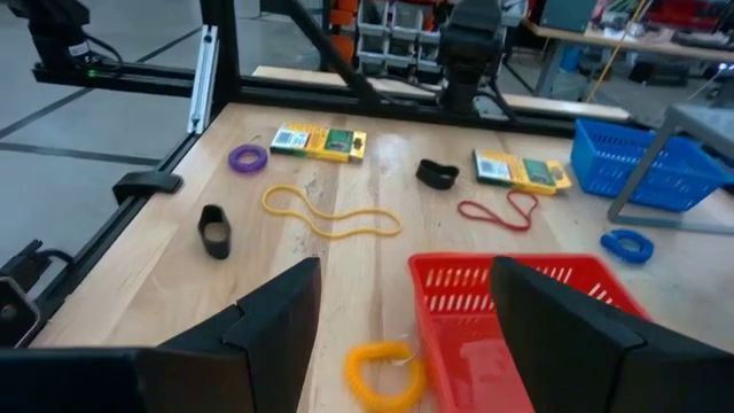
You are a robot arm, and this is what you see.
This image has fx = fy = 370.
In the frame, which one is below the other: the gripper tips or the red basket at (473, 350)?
the red basket at (473, 350)
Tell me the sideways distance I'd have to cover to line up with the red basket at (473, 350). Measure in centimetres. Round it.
right: 7cm
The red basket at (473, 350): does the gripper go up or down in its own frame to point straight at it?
down
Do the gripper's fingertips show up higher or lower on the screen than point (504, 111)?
lower
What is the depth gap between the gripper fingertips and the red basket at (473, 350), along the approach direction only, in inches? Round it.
5in
